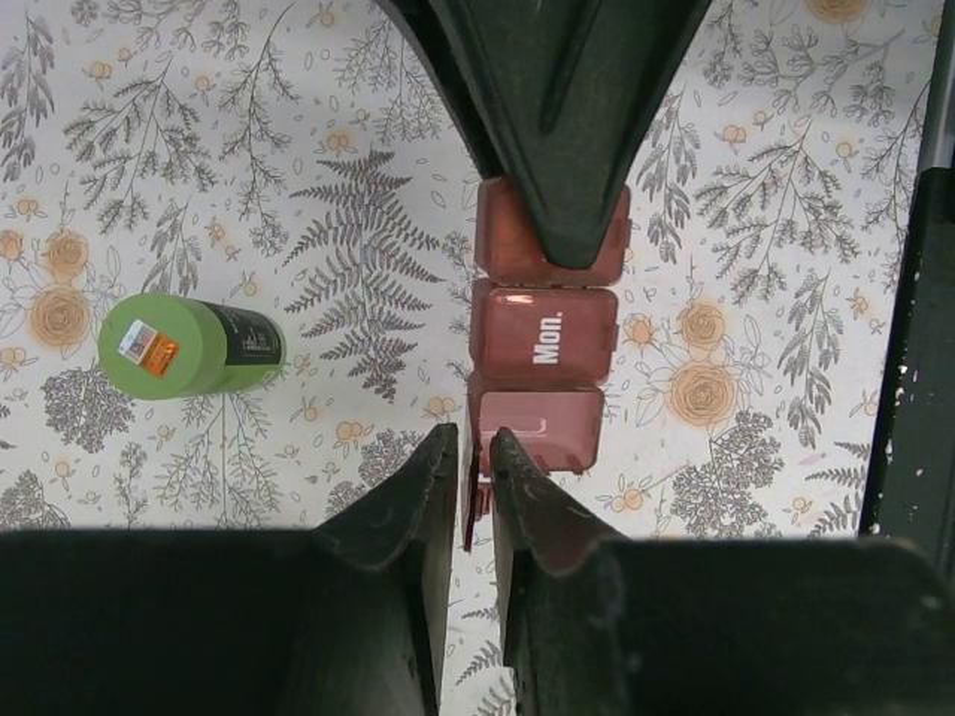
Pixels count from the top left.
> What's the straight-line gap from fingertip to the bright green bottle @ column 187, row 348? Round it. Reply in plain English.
Estimated at 7 inches.
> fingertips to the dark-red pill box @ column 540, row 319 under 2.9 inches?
Yes.
